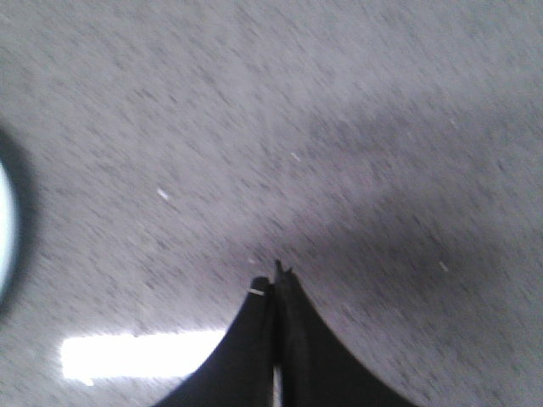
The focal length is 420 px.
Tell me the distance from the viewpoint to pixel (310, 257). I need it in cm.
roughly 24.7 cm
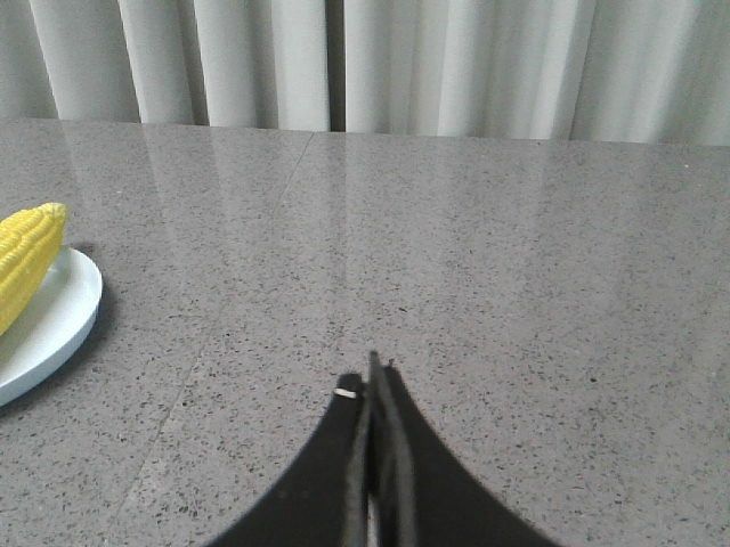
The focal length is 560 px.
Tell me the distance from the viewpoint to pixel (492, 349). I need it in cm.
roughly 35.5 cm
